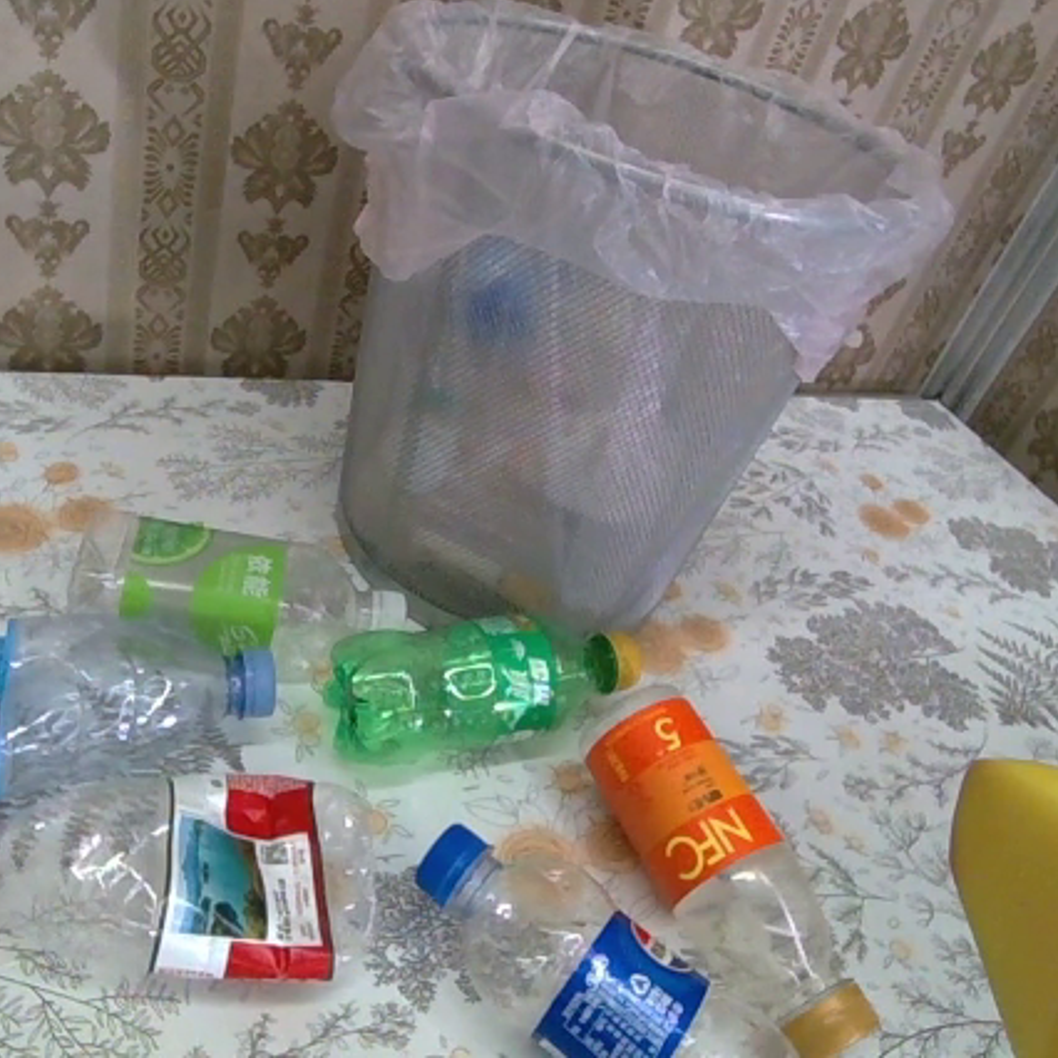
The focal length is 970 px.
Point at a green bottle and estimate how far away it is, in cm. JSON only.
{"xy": [470, 689], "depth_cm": 44.5}
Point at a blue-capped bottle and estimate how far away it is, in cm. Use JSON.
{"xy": [594, 959], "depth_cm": 34.4}
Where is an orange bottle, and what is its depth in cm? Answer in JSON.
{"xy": [706, 820], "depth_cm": 40.8}
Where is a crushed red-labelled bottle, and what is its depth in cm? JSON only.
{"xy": [247, 872], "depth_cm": 36.5}
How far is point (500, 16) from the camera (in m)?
0.524
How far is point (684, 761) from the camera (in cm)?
42.5
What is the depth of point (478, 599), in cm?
51.5
